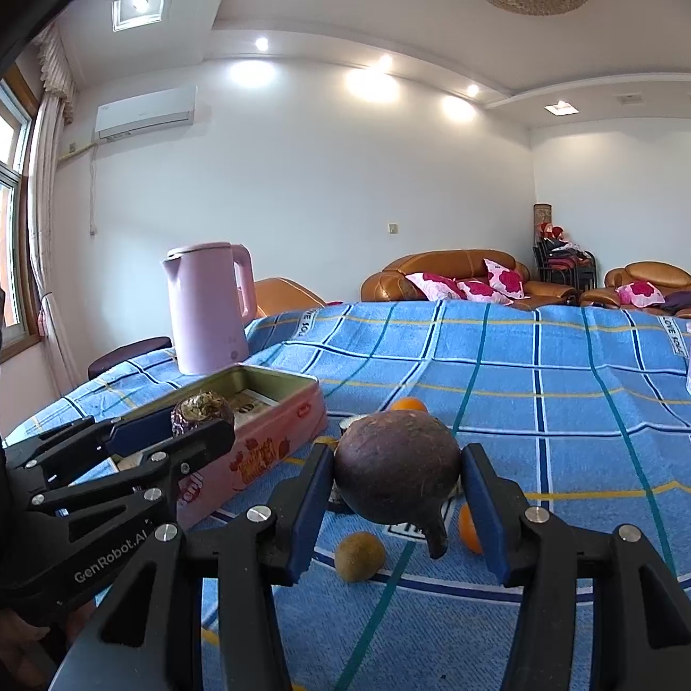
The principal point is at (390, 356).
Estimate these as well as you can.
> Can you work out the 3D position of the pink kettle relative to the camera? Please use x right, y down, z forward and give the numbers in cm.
[-30.5, -8.2, 46.1]
